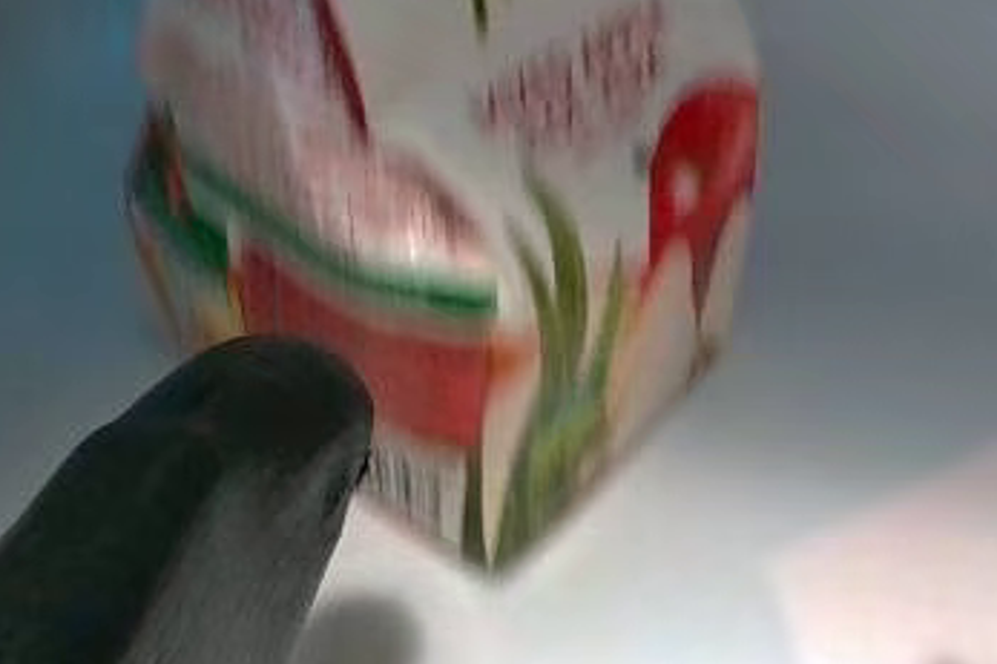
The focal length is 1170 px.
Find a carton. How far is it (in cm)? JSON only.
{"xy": [452, 196], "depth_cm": 12.3}
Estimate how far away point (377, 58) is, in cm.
11.7
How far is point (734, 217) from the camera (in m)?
0.173
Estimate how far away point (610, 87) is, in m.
0.143
